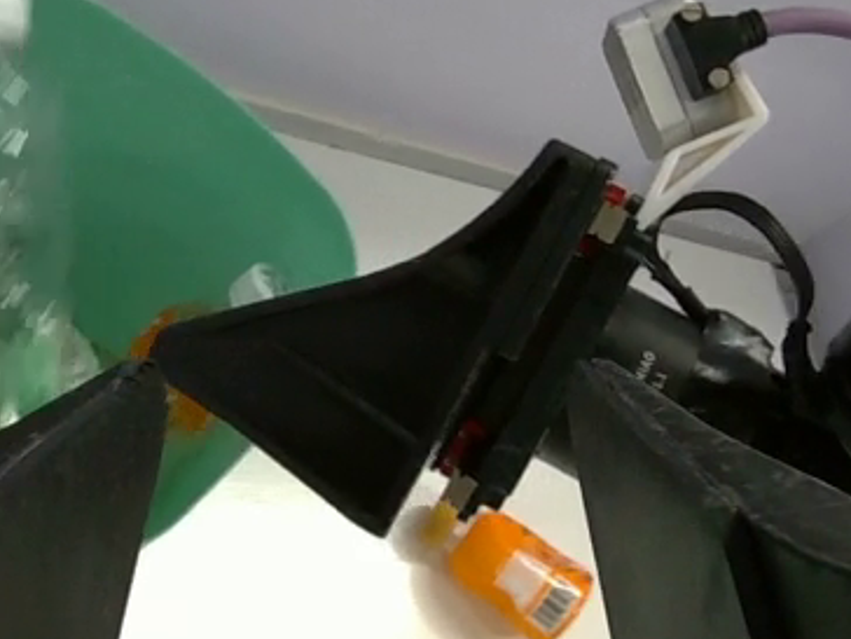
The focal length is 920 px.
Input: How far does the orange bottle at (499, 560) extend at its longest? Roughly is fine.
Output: 0.09 m
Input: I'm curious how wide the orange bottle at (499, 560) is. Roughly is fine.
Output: 0.05 m
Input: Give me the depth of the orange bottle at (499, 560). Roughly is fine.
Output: 0.60 m
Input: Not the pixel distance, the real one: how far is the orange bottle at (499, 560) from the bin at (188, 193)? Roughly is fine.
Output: 0.33 m
